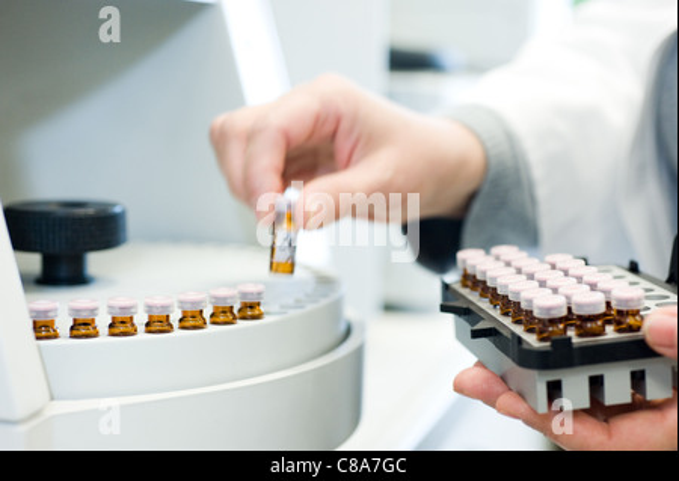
Sanity check: how long is the vial with white cap at 284,234 really?
a: 0.02 meters b: 0.03 meters c: 0.06 meters d: 0.01 meters
Answer:
b
Please tell me the depth of the vial with white cap at 284,234 as seen from the camera.
a: 0.45 meters b: 0.75 meters c: 1.24 meters
Answer:
a
